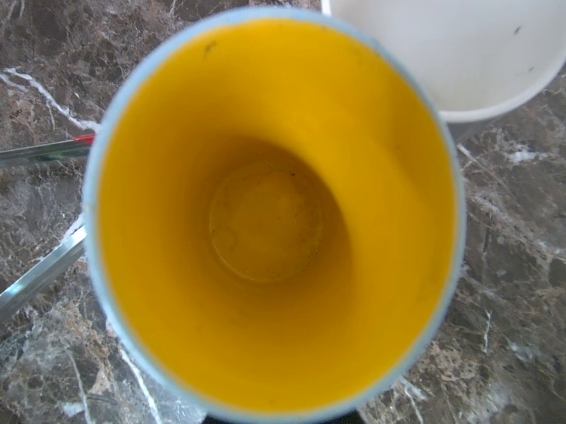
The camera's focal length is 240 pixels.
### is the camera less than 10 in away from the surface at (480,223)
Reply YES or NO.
YES

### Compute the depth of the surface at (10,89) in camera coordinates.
about 7.8 in

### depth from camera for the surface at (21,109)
about 7.6 in

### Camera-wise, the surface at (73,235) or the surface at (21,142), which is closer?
the surface at (73,235)

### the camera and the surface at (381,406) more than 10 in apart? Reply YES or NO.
NO

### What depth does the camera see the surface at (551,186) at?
about 6.6 in

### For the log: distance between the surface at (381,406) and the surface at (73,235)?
about 9.2 in

